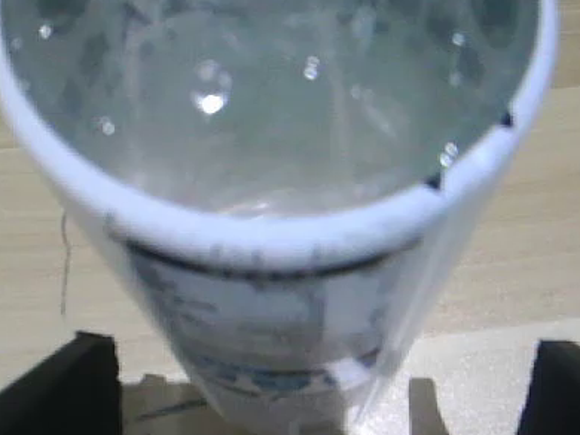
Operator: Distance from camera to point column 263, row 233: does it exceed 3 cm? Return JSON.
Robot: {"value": true}
